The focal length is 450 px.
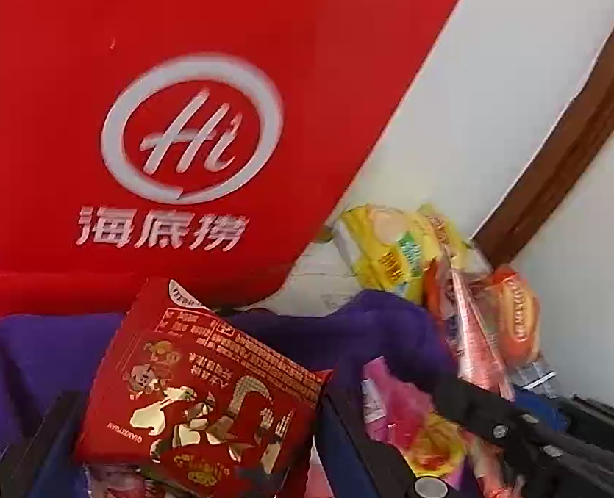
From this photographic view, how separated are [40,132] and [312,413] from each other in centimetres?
15.4

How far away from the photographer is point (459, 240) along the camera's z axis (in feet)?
1.632

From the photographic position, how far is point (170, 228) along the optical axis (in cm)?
23.9

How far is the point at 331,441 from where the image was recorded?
0.338 feet

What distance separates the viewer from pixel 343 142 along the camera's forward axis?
0.244 meters

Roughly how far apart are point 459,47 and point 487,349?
0.324 m

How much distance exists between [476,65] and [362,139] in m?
0.266

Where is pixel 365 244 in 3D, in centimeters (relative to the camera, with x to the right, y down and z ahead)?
(5.6, -0.5, 42.7)

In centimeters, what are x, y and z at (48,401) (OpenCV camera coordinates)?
(-14.2, 8.6, 21.2)

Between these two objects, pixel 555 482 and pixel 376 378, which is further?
pixel 376 378

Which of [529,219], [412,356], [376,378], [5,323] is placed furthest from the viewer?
[529,219]

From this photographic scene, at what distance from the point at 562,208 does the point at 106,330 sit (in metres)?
0.657

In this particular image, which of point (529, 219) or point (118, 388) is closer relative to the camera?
point (118, 388)

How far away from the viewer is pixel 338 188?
0.899ft

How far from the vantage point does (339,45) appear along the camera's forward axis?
0.191m

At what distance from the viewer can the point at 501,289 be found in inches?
16.69

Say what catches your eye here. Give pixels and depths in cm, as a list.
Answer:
- flat red foil snack packet (203,406): 9.2 cm

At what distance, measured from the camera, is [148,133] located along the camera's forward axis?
0.613ft
